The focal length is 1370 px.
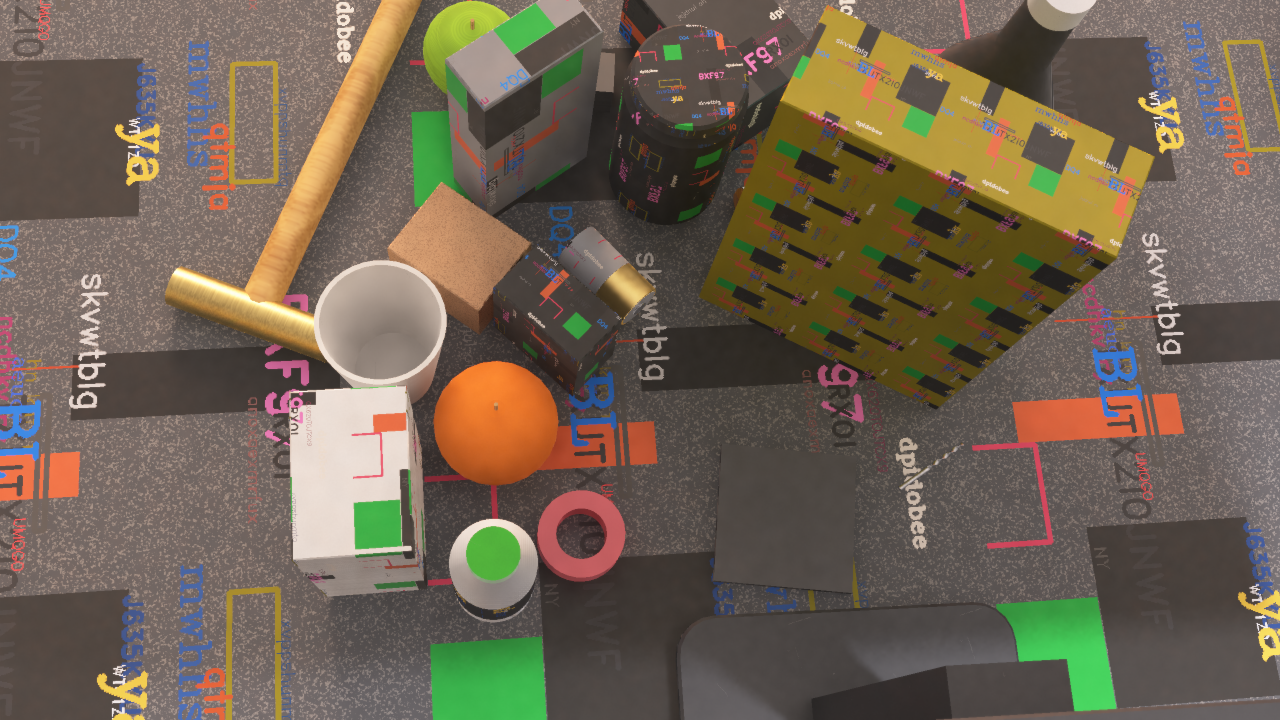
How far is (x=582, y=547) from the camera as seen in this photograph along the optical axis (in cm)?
87.7

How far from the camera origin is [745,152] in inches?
38.16

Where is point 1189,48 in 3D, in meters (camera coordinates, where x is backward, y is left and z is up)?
(-1.031, -0.414, 0.235)

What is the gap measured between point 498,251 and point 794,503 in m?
0.252

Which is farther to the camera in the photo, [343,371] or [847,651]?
[847,651]

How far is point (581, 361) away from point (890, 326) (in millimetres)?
190

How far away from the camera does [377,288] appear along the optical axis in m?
0.841

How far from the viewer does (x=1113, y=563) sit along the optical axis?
90.8 centimetres

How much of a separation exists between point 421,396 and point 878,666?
33.9 centimetres

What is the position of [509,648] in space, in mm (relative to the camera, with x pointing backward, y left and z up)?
(-854, 81, -180)

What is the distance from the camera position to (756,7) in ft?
3.041

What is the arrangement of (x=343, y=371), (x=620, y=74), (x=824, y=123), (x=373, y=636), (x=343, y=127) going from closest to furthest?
(x=824, y=123) < (x=343, y=371) < (x=373, y=636) < (x=343, y=127) < (x=620, y=74)

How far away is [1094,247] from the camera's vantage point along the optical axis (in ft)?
2.152

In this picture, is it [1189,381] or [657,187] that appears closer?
[657,187]

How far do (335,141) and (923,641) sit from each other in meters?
0.505

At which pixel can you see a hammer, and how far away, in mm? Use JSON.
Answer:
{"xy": [301, 205], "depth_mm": 898}

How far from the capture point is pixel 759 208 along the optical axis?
2.539ft

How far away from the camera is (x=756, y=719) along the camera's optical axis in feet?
2.777
